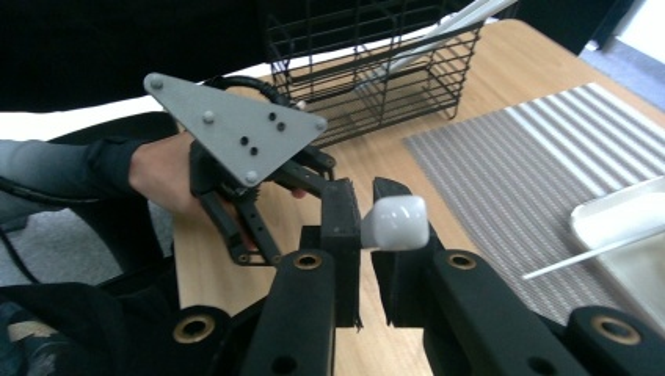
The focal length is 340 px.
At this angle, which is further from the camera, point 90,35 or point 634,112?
point 90,35

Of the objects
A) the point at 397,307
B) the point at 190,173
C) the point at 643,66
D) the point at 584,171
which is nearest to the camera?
the point at 397,307

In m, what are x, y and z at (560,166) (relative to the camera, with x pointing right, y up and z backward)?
(0.254, 0.023, -0.376)

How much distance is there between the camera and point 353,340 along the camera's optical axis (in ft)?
0.894

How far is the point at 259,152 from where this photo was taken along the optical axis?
0.184m

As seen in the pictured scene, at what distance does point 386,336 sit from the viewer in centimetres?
27.4

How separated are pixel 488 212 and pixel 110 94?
4.288 ft

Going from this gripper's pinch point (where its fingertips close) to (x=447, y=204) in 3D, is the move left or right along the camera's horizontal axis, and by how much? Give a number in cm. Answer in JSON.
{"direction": "right", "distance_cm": 11.0}

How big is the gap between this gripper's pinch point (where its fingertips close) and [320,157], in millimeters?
147

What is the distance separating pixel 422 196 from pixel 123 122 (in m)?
0.367

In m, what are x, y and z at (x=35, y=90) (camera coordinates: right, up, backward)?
(-0.951, 0.312, -1.085)

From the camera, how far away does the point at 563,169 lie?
372 mm

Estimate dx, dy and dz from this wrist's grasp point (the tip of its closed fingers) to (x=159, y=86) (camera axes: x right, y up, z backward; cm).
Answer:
(-9.1, 5.5, -5.0)

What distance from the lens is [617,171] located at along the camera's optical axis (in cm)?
36.9

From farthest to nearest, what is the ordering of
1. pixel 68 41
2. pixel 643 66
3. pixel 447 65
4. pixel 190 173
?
pixel 643 66, pixel 68 41, pixel 447 65, pixel 190 173

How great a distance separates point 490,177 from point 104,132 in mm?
451

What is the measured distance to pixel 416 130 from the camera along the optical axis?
0.420 meters

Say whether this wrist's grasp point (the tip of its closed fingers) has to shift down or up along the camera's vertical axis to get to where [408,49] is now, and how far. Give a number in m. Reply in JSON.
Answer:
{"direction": "up", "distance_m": 0.134}

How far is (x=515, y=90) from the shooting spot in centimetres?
46.4

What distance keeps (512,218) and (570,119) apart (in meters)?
0.187

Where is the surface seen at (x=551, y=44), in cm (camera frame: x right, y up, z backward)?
(34.5, 22.4, -53.1)

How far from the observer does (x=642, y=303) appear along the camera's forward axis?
26.4cm

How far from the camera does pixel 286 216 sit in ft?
1.147

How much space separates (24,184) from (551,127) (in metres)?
0.554

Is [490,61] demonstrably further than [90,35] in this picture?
No

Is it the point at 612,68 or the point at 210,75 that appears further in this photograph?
the point at 612,68

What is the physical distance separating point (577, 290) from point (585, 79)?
1.102ft
